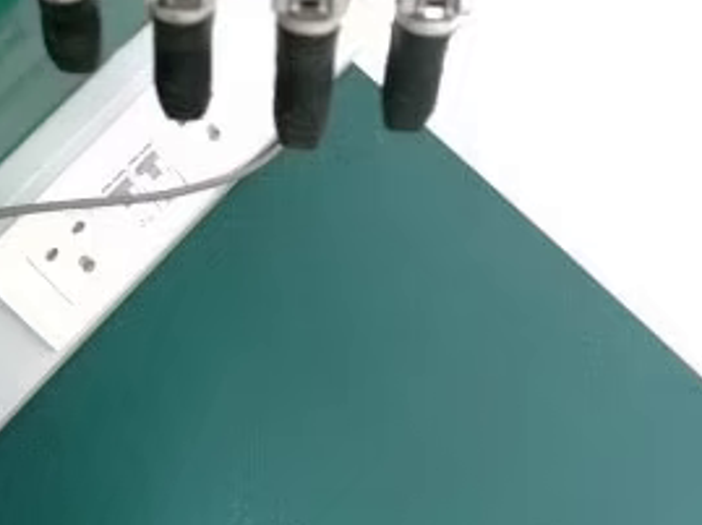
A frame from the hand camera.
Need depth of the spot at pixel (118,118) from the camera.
~54.8 cm
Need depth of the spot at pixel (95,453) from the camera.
~52.7 cm
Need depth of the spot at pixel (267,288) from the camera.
~56.7 cm
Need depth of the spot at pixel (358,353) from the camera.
~57.6 cm
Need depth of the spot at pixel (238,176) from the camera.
~56.9 cm
